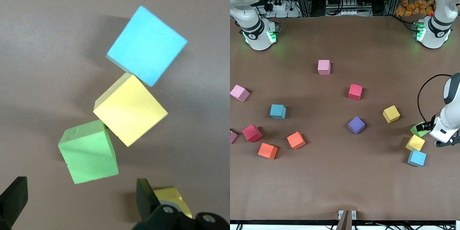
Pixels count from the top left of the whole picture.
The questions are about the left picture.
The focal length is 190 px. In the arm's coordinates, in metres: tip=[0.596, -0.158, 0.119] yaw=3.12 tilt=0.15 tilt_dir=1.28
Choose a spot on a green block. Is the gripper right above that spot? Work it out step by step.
Green block: pixel (88, 151)
Spot straight below the gripper: (87, 155)
Error right in the picture ≈ 0.001 m
Error up in the picture ≈ 0.005 m
Picture right, in the arm's axes = (cos(yaw), sin(yaw)) = (cos(3.12), sin(3.12)) = (-1.000, 0.022)
Picture up, in the arm's axes = (-sin(yaw), cos(yaw)) = (-0.022, -1.000)
Move = error right × picture right + error up × picture up = 0.001 × (-1.000, 0.022) + 0.005 × (-0.022, -1.000) = (-0.001, -0.005) m
New position = tip + move = (0.596, -0.158) + (-0.001, -0.005) = (0.595, -0.163) m
Length of the move = √((-0.001)² + (-0.005)²) = 0.005 m
Lined up (within 0.02 m)? 0.005 < 0.02, so yes
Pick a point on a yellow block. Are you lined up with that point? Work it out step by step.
Yellow block: pixel (130, 109)
Spot straight below the gripper: (87, 155)
Error right in the picture ≈ 0.051 m
Error up in the picture ≈ 0.058 m
Picture right, in the arm's axes = (cos(yaw), sin(yaw)) = (cos(3.12), sin(3.12)) = (-1.000, 0.022)
Picture up, in the arm's axes = (-sin(yaw), cos(yaw)) = (-0.022, -1.000)
Move = error right × picture right + error up × picture up = 0.051 × (-1.000, 0.022) + 0.058 × (-0.022, -1.000) = (-0.052, -0.057) m
New position = tip + move = (0.596, -0.158) + (-0.052, -0.057) = (0.544, -0.215) m
Length of the move = √((-0.052)² + (-0.057)²) = 0.077 m
Lined up (within 0.02 m)? 0.077 ≥ 0.02, so no
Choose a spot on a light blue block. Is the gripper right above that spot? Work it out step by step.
Light blue block: pixel (147, 44)
Spot straight below the gripper: (87, 155)
Error right in the picture ≈ 0.066 m
Error up in the picture ≈ 0.126 m
Picture right, in the arm's axes = (cos(yaw), sin(yaw)) = (cos(3.12), sin(3.12)) = (-1.000, 0.022)
Picture up, in the arm's axes = (-sin(yaw), cos(yaw)) = (-0.022, -1.000)
Move = error right × picture right + error up × picture up = 0.066 × (-1.000, 0.022) + 0.126 × (-0.022, -1.000) = (-0.069, -0.125) m
New position = tip + move = (0.596, -0.158) + (-0.069, -0.125) = (0.527, -0.283) m
Length of the move = √((-0.069)² + (-0.125)²) = 0.143 m
Lined up (within 0.02 m)? 0.143 ≥ 0.02, so no
